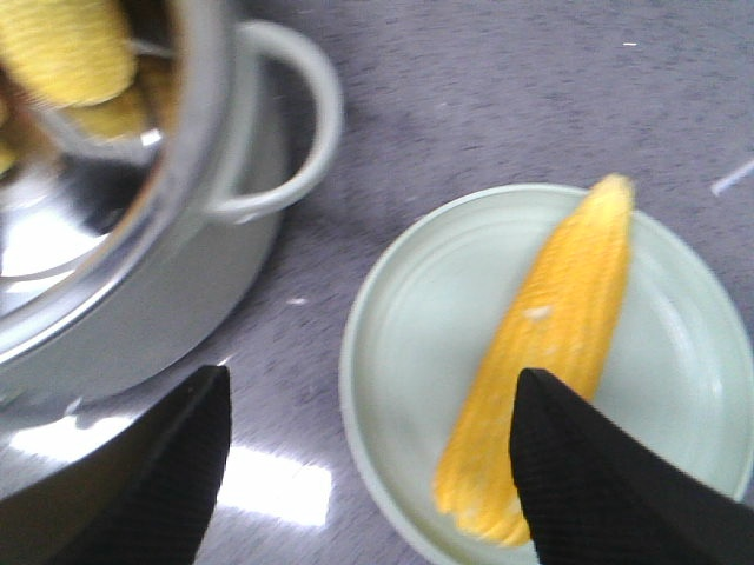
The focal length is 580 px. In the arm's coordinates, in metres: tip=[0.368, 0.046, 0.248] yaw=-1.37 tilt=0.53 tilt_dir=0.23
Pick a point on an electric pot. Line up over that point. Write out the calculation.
Electric pot: at (96, 320)
Where the gripper would land: (376, 380)
Error right in the picture ≈ -0.092 m
Error up in the picture ≈ 0.022 m
Picture right, in the arm's axes = (cos(yaw), sin(yaw)) = (cos(-1.37), sin(-1.37)) = (0.199, -0.980)
Picture up, in the arm's axes = (-sin(yaw), cos(yaw)) = (0.980, 0.199)
Move = error right × picture right + error up × picture up = -0.092 × (0.199, -0.980) + 0.022 × (0.980, 0.199) = (0.003, 0.095) m
Goal = tip + move = (0.368, 0.046) + (0.003, 0.095) = (0.371, 0.141) m
Distance to move = √(0.003² + 0.095²) = 0.095 m
Lined up already (within 0.02 m)? 0.095 ≥ 0.02, so no
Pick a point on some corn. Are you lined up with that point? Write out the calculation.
Corn: at (556, 326)
Where the gripper would land: (376, 380)
Error right in the picture ≈ 0.080 m
Error up in the picture ≈ 0.027 m
Picture right, in the arm's axes = (cos(yaw), sin(yaw)) = (cos(-1.37), sin(-1.37)) = (0.199, -0.980)
Picture up, in the arm's axes = (-sin(yaw), cos(yaw)) = (0.980, 0.199)
Move = error right × picture right + error up × picture up = 0.080 × (0.199, -0.980) + 0.027 × (0.980, 0.199) = (0.042, -0.073) m
Goal = tip + move = (0.368, 0.046) + (0.042, -0.073) = (0.410, -0.027) m
Distance to move = √(0.042² + (-0.073)²) = 0.084 m
Lined up (within 0.02 m)? 0.084 ≥ 0.02, so no
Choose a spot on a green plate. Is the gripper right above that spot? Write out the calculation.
Green plate: at (676, 385)
Where the gripper would land: (376, 380)
Error right in the picture ≈ 0.151 m
Error up in the picture ≈ 0.001 m
Picture right, in the arm's axes = (cos(yaw), sin(yaw)) = (cos(-1.37), sin(-1.37)) = (0.199, -0.980)
Picture up, in the arm's axes = (-sin(yaw), cos(yaw)) = (0.980, 0.199)
Move = error right × picture right + error up × picture up = 0.151 × (0.199, -0.980) + 0.001 × (0.980, 0.199) = (0.031, -0.148) m
Goal = tip + move = (0.368, 0.046) + (0.031, -0.148) = (0.399, -0.102) m
Distance to move = √(0.031² + (-0.148)²) = 0.151 m
Lined up (within 0.02 m)? 0.151 ≥ 0.02, so no
